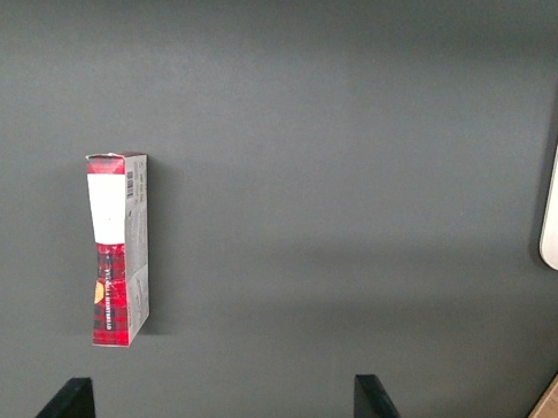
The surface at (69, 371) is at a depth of 56.3 cm.
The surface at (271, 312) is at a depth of 55.8 cm.
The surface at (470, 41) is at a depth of 52.8 cm.
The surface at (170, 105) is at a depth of 51.5 cm.
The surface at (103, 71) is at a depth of 50.5 cm.
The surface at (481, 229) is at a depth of 56.1 cm.
